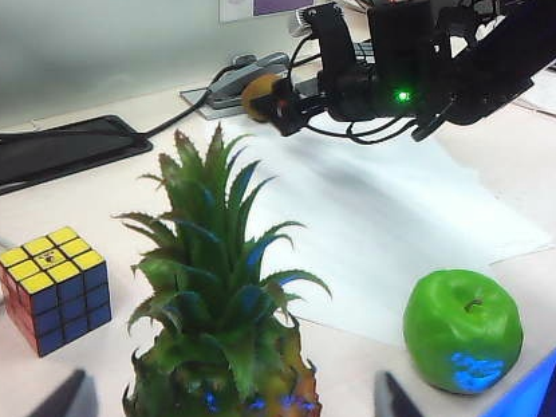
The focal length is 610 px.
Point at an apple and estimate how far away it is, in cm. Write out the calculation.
Location: (462, 323)
Opposite edges: (462, 270), (462, 393)
Size in pixels = 393 - 270 = 123 px
True size ≈ 8.2 cm
Distance = focal length * true size / size in pixels = 610 * 8.2 / 123 = 40.7 cm
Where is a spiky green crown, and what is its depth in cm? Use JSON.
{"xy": [213, 303], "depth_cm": 27.2}
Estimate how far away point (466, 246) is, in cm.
57.6
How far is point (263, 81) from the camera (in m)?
0.78
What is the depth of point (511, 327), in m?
0.41
